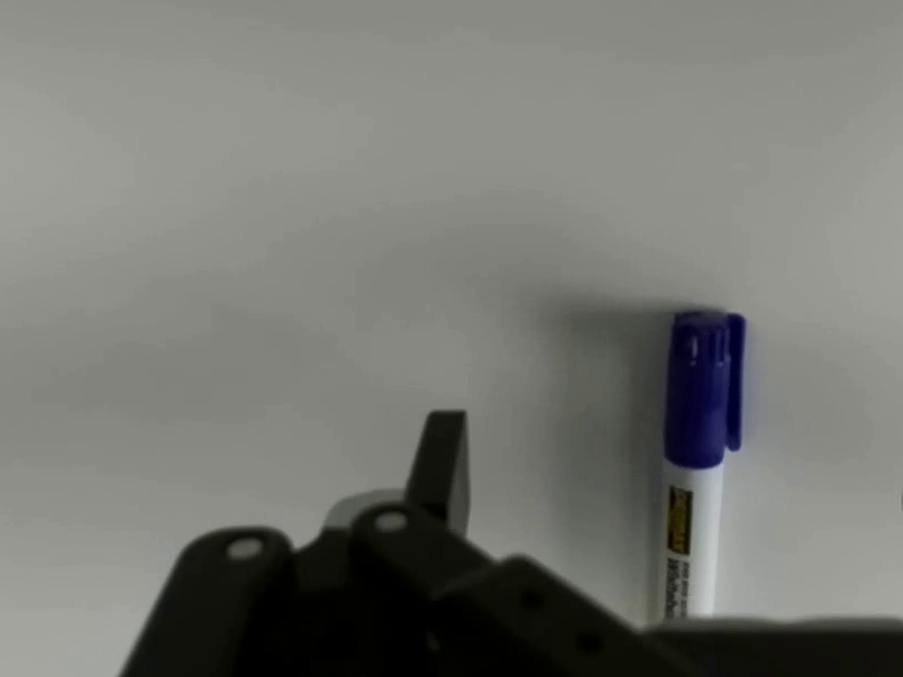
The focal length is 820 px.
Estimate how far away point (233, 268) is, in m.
0.210
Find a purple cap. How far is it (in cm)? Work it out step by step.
Position in the image: (701, 398)
Opposite edges: (700, 468), (709, 313)
Size in the image = √((709 - 700)² + (468 - 313)²) = 155 px
Physical size ≈ 4.0 cm
Depth = focal length · physical size / size in the image = 820 · 4.0 / 155 = 21.2 cm
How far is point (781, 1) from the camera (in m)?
0.181
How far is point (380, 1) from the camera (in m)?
0.185
